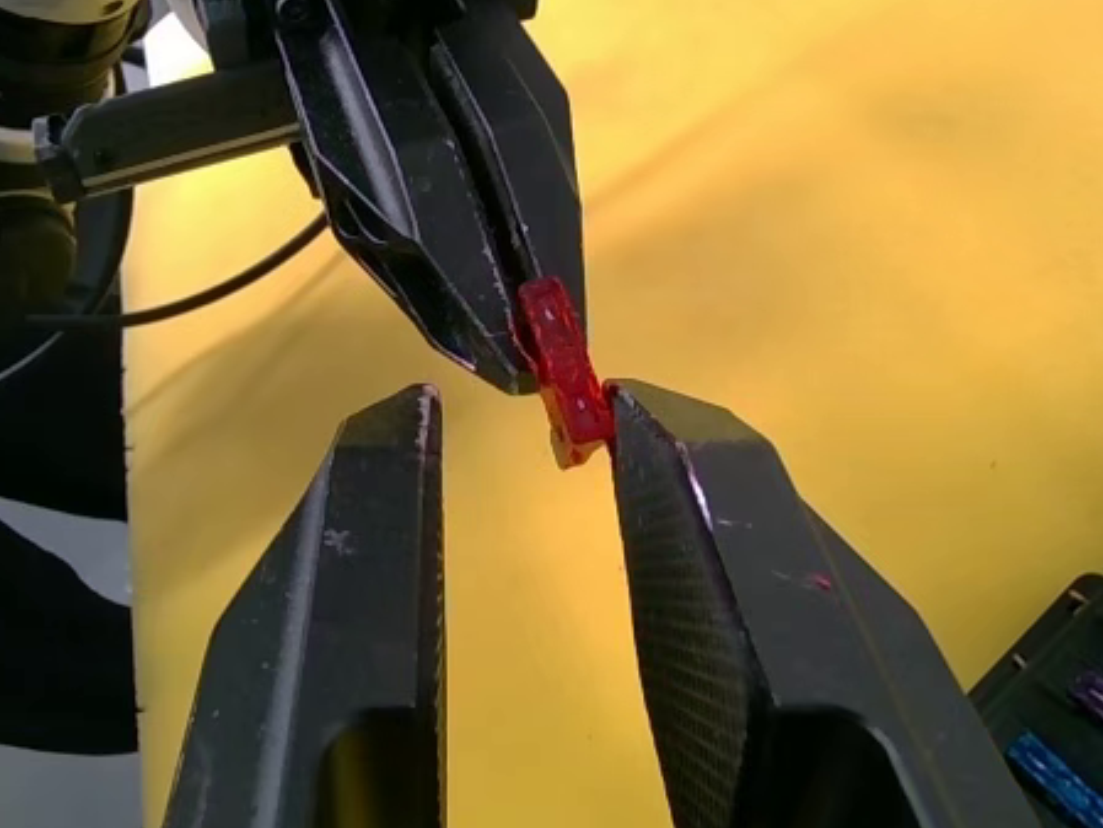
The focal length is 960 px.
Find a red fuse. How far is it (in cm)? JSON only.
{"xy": [563, 374], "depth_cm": 10.3}
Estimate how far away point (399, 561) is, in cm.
6.8
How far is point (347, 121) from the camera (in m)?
0.13
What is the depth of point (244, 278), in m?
0.39
